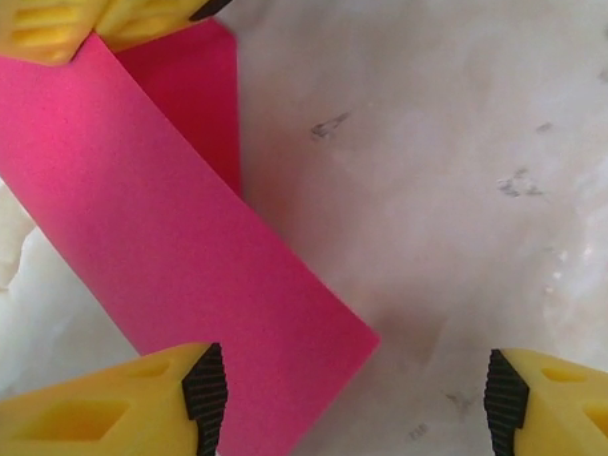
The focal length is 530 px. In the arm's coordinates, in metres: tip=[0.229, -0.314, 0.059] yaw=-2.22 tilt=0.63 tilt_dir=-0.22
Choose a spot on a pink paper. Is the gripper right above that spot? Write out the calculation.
Pink paper: pixel (181, 263)
Going straight down, the gripper lands at: (407, 330)
Offset right in the picture ~ -0.048 m
Offset up in the picture ~ 0.017 m
Picture right, in the arm's axes = (cos(yaw), sin(yaw)) = (cos(-2.22), sin(-2.22)) = (-0.605, -0.797)
Picture up, in the arm's axes = (-sin(yaw), cos(yaw)) = (0.797, -0.605)
Move = offset right * picture right + offset up * picture up = -0.048 * (-0.605, -0.797) + 0.017 * (0.797, -0.605) = (0.043, 0.028) m
Target = tip + move = (0.229, -0.314) + (0.043, 0.028) = (0.272, -0.286) m
Length of the move = sqrt(0.043**2 + 0.028**2) = 0.051 m
Lined up (within 0.02 m)? 0.051 >= 0.02, so no
